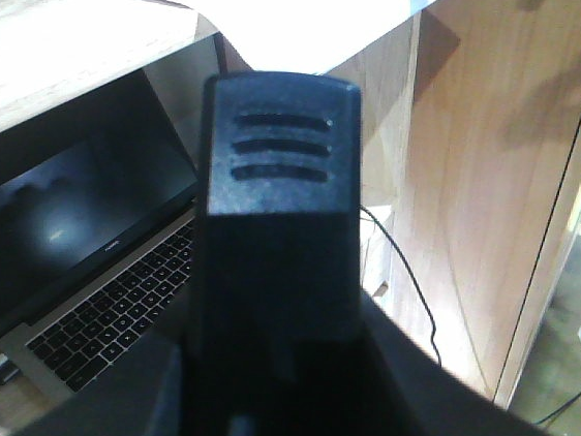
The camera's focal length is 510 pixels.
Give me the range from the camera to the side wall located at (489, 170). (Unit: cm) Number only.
77.2
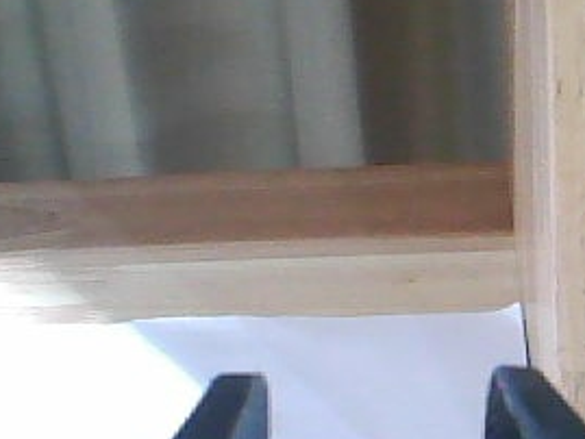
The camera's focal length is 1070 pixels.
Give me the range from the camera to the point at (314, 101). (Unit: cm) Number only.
66.5
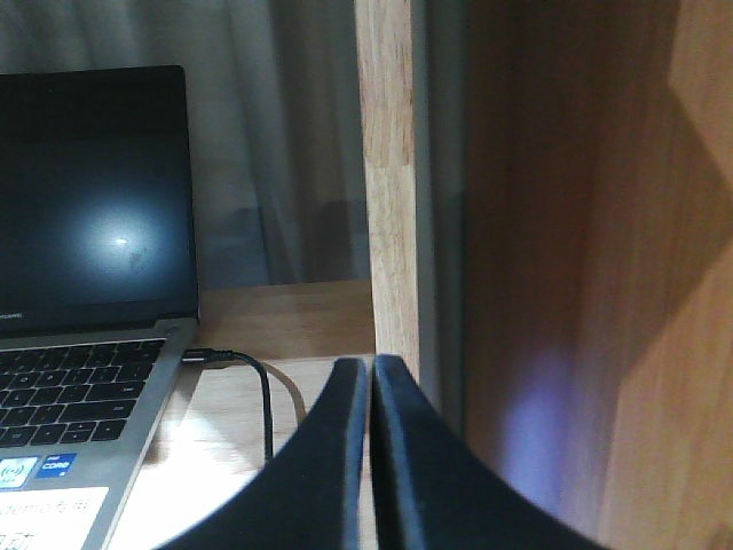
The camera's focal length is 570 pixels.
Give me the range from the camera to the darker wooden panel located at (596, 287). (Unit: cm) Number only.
39.9
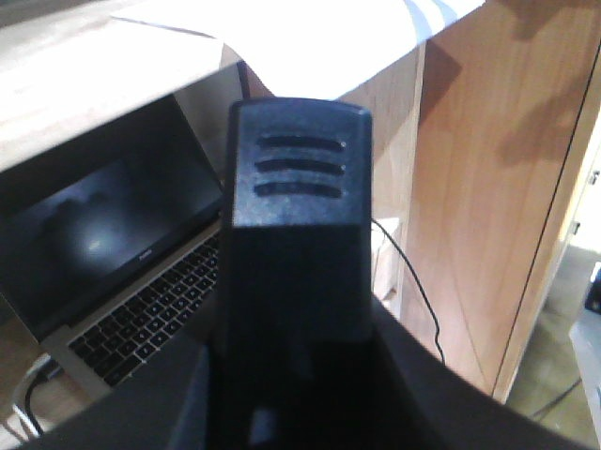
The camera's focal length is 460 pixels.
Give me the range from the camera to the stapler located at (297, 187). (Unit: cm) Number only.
9.6
